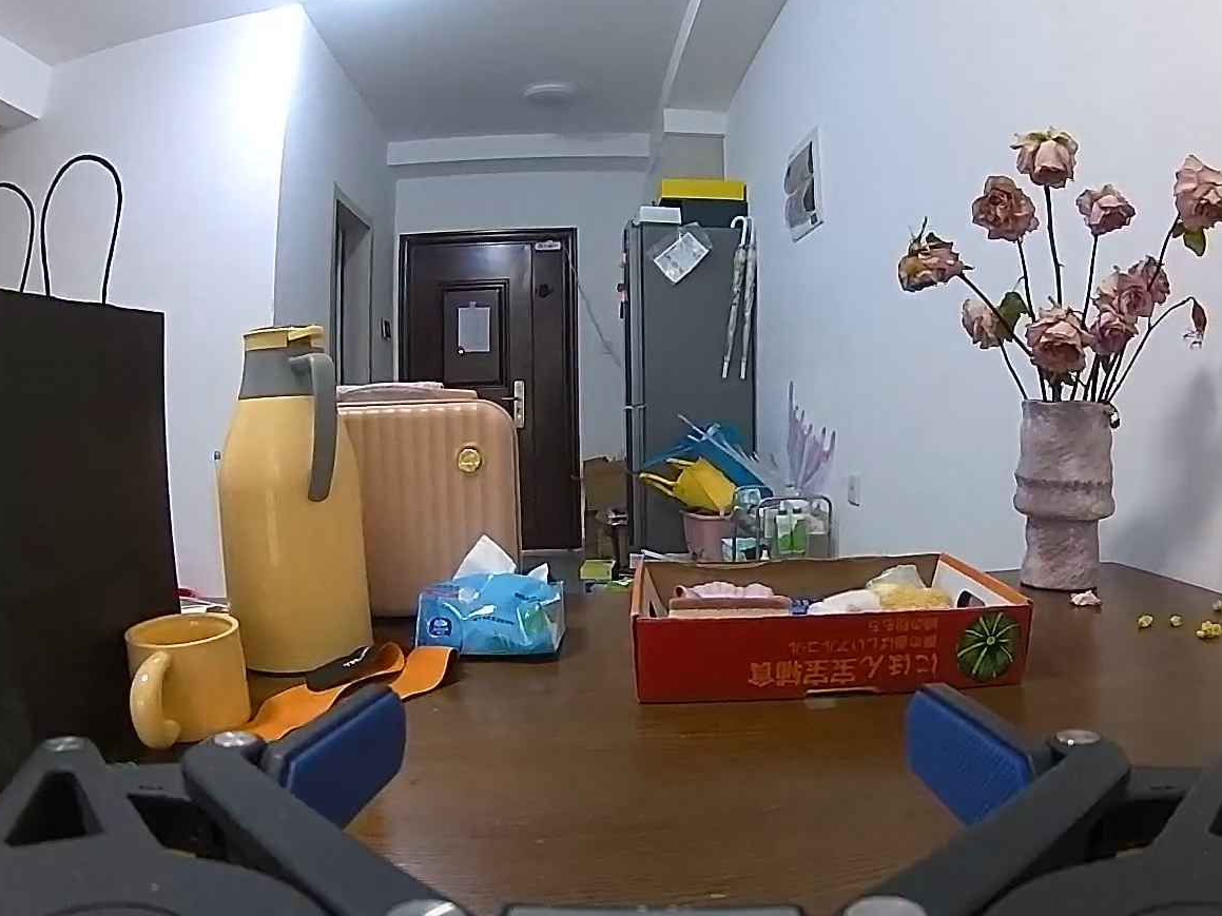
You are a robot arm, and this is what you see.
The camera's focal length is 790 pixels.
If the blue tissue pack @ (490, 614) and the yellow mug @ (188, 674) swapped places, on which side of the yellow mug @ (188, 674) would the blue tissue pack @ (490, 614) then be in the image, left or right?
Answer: Left.
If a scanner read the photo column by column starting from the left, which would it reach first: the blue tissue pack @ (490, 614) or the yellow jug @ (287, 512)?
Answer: The yellow jug.
